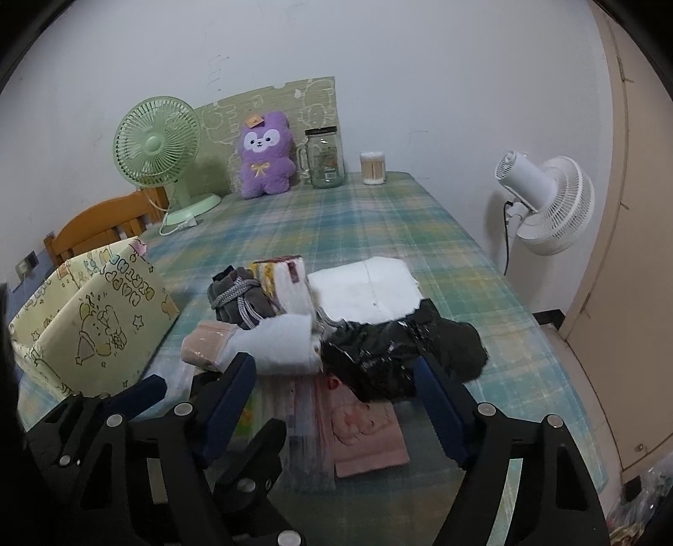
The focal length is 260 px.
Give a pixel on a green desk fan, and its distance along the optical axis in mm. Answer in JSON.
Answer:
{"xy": [157, 147], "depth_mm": 390}

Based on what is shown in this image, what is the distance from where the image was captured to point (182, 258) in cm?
35.9

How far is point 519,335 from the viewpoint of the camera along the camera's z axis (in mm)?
170

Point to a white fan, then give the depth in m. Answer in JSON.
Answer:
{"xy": [547, 206], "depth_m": 0.446}

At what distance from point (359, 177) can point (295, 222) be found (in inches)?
11.61

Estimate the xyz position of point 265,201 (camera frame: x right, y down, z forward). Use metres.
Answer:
(-0.150, -0.193, 0.530)

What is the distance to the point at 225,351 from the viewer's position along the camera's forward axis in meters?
0.142

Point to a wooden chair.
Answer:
(105, 222)

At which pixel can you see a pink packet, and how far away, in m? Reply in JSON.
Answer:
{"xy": [366, 428], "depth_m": 0.129}

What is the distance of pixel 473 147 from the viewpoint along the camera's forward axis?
56.7 cm

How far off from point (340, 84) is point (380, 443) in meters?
0.700

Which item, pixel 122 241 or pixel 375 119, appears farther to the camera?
pixel 375 119

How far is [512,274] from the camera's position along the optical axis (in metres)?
0.836

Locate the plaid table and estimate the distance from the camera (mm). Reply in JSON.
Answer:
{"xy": [336, 227], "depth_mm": 365}

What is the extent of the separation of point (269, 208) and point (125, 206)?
60.6 centimetres

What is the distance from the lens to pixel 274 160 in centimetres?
53.2

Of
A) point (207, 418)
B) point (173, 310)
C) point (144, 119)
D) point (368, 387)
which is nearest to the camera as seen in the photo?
point (207, 418)

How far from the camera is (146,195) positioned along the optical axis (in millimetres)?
612

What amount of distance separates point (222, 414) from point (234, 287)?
110 mm

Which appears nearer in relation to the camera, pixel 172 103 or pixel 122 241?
pixel 122 241

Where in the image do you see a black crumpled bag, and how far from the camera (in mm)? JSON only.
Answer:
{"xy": [400, 357], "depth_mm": 135}

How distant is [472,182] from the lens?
0.629m

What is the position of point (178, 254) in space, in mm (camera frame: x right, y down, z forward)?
(-263, -60, 380)
